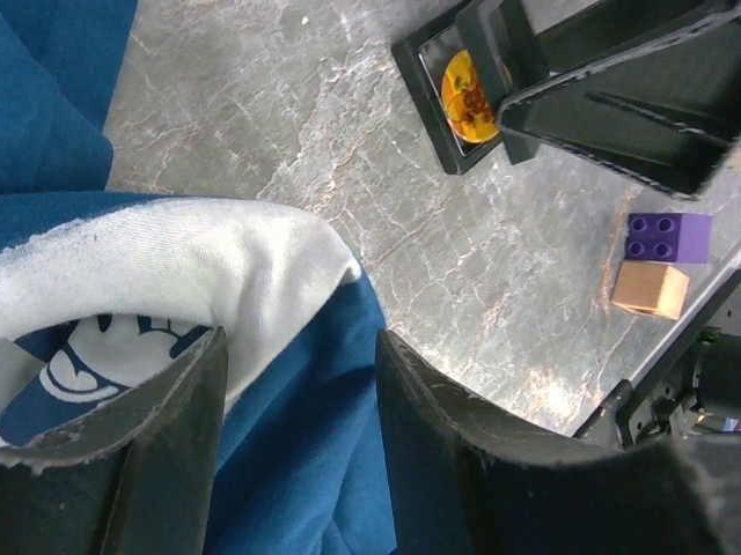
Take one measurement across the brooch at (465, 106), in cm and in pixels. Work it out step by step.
Real span: about 4.1 cm
Opposite edges: (448, 62), (480, 144)
Span in the image = sqrt((480 - 448)^2 + (144 - 62)^2) = 88 px
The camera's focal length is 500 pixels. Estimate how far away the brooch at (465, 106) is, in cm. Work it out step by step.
Depth = focal length * real span / span in the image = 500 * 4.1 / 88 = 23.3 cm
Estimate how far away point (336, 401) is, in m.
0.17
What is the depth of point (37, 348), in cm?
15.6
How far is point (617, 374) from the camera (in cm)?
35.2
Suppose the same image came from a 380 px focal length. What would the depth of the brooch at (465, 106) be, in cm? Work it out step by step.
Depth = focal length * real span / span in the image = 380 * 4.1 / 88 = 17.7 cm
